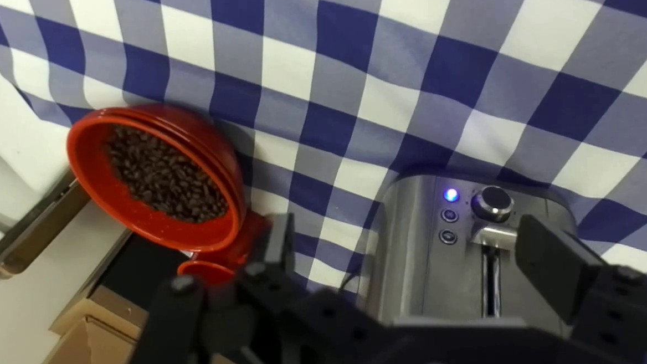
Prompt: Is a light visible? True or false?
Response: True.

